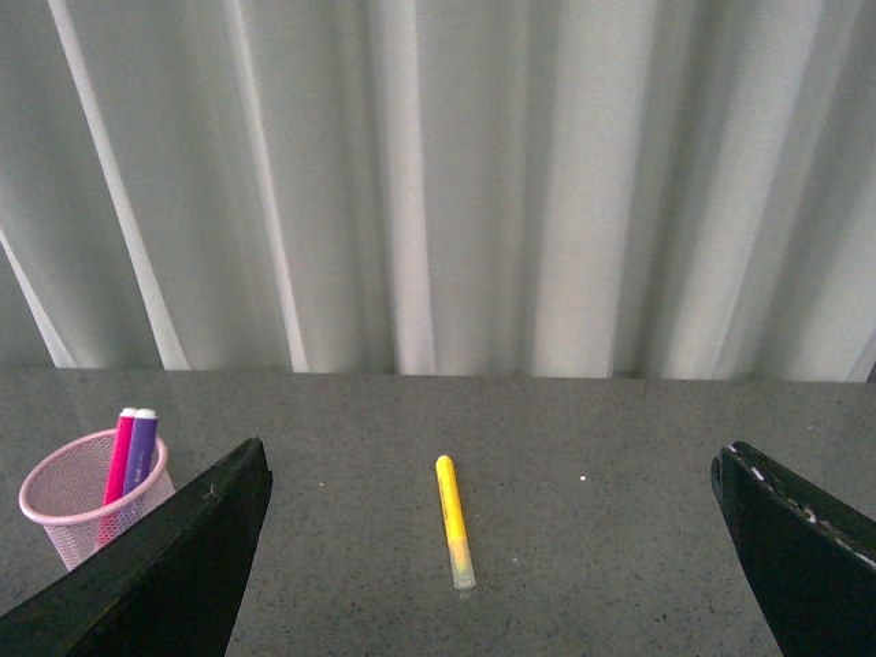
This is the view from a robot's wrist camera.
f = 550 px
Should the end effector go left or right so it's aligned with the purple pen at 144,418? Left.
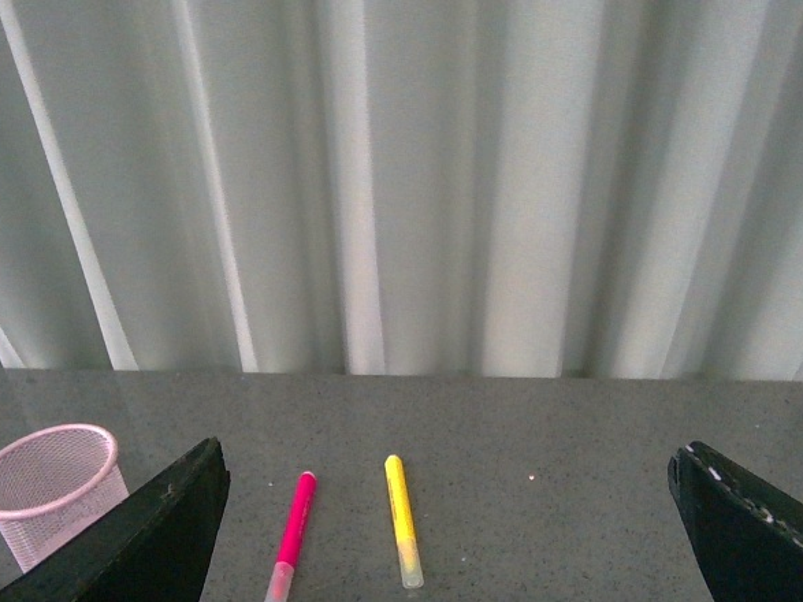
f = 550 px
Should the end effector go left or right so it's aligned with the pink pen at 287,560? Left.
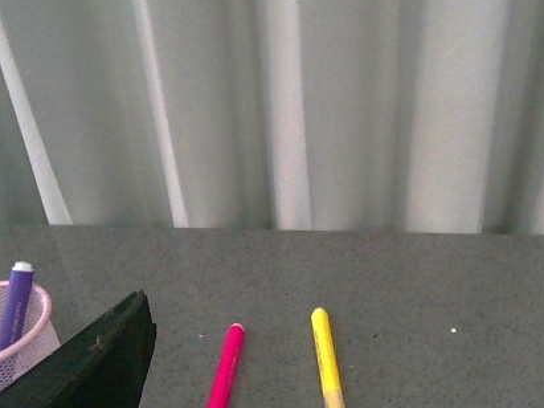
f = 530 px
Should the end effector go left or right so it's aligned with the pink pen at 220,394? Left.
